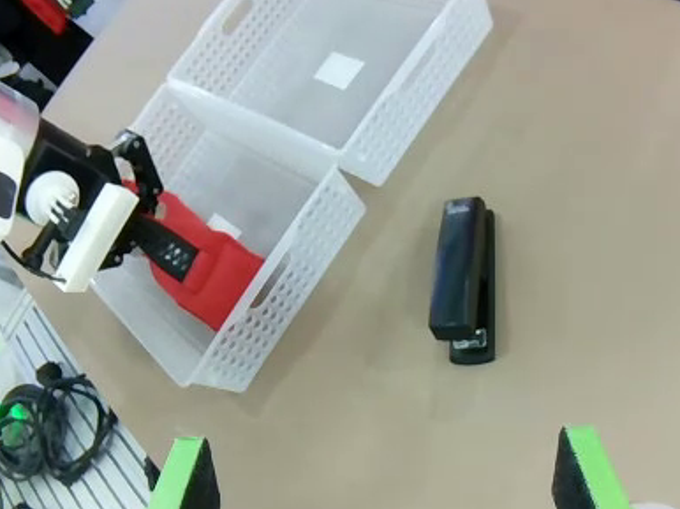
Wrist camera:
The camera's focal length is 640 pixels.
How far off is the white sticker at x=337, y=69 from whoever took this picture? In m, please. about 0.635 m
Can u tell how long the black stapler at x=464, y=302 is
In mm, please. about 118 mm
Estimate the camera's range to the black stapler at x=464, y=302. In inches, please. about 16.2 in
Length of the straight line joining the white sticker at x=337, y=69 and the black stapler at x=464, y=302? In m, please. about 0.330 m
